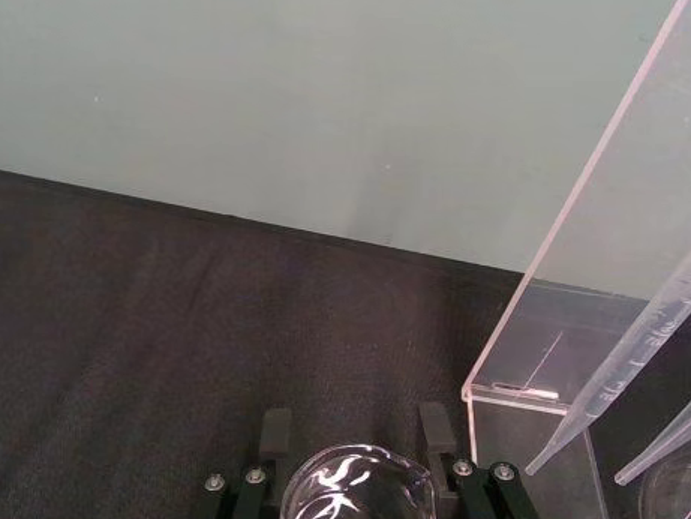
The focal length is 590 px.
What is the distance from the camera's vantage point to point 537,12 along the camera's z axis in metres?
0.45

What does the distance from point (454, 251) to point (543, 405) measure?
435 millimetres

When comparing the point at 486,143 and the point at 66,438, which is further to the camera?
the point at 486,143

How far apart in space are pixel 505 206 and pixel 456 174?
66 mm

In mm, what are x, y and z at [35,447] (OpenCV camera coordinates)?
(-105, 63, 199)

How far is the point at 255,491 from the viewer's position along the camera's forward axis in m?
0.13

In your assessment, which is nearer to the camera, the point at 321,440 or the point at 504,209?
the point at 321,440

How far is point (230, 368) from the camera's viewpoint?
0.23 metres

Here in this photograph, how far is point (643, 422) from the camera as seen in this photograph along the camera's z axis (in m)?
0.25

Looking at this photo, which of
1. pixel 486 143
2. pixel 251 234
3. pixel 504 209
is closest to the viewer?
pixel 251 234

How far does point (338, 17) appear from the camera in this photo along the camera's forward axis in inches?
18.83

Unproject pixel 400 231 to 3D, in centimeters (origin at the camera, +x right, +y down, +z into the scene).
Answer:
(6.1, -3.1, 65.9)

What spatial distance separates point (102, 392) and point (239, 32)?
1.228 ft

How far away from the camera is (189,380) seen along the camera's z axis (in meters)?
0.23

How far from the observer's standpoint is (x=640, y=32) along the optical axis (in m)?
0.46

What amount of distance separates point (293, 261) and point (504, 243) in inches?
16.85

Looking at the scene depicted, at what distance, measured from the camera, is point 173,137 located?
1.955 feet

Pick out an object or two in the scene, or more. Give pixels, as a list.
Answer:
- small round glass vessel (355,510)
